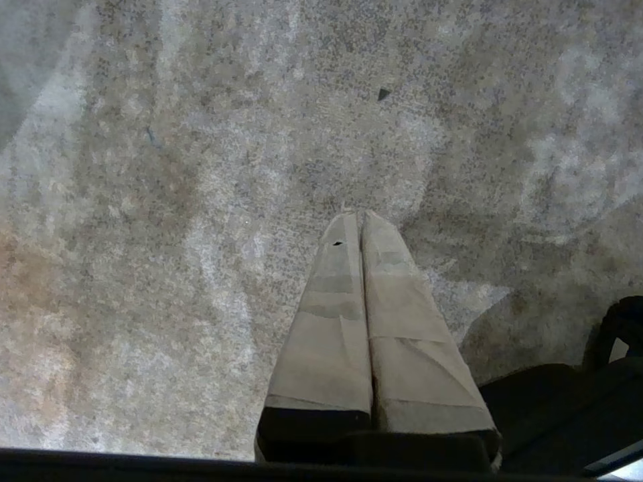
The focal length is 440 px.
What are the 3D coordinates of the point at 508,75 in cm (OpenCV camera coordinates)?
(18.9, -16.8, 44.1)

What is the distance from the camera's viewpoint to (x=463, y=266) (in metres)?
0.494

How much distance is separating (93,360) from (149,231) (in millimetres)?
194

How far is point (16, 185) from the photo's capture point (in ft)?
1.607

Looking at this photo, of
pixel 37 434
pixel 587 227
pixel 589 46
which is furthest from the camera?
pixel 37 434

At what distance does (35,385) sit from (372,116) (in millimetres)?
547

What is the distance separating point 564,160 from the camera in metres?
0.460

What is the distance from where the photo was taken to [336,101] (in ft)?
1.490

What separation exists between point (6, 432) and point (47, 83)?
47.0 cm

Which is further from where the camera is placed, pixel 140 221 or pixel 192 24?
pixel 140 221

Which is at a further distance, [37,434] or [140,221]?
[37,434]

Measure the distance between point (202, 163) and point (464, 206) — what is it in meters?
0.292

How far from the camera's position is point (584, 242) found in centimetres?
48.2

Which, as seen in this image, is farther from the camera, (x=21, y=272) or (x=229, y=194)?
(x=21, y=272)

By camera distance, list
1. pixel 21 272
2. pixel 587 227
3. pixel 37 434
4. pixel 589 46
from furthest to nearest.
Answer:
pixel 37 434 > pixel 21 272 > pixel 587 227 > pixel 589 46

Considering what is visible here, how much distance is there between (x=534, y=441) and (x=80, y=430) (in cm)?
55.9

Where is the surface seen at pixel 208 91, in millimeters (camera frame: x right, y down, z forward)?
(-120, -157, 456)

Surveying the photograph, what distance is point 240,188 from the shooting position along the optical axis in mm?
480

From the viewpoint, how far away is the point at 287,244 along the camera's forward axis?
494 millimetres

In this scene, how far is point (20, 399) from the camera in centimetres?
56.6

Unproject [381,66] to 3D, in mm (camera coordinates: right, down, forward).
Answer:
(61, -178, 444)

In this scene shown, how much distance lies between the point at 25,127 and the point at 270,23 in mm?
294

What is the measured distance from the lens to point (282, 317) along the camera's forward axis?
52.0 cm
